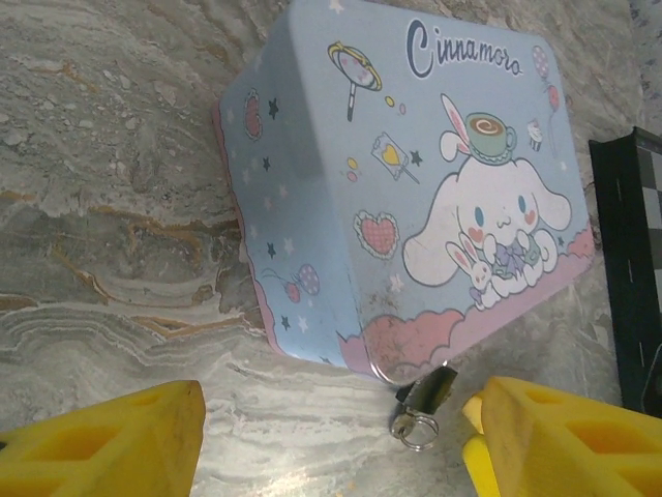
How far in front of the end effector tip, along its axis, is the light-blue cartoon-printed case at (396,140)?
~74 mm
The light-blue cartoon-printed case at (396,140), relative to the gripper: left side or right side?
right
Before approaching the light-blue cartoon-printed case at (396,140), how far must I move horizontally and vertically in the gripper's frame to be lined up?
right: 19 mm, then up: 45 mm
